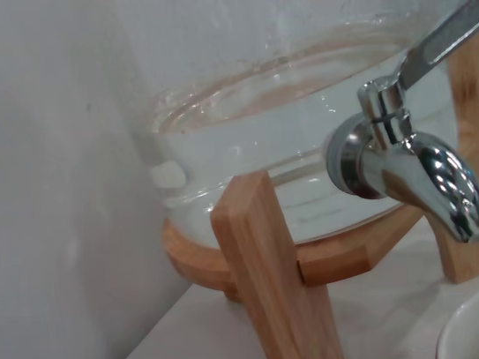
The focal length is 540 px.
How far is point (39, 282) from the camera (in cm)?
33.4
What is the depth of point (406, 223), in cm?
22.0
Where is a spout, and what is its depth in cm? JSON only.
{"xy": [419, 171], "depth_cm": 17.2}
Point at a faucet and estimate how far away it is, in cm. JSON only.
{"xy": [378, 158], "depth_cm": 18.3}
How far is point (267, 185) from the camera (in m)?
0.20
